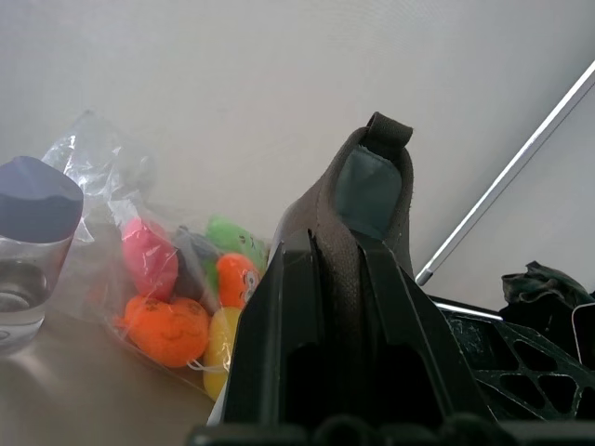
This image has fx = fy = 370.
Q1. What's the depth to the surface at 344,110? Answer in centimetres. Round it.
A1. 61 centimetres

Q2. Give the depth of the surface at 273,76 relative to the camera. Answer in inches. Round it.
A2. 21 inches

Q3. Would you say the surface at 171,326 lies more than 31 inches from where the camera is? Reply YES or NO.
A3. NO

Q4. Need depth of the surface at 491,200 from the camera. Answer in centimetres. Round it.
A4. 91 centimetres

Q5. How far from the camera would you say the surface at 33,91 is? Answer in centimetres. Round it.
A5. 38 centimetres

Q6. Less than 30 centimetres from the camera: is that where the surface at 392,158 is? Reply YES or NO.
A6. YES

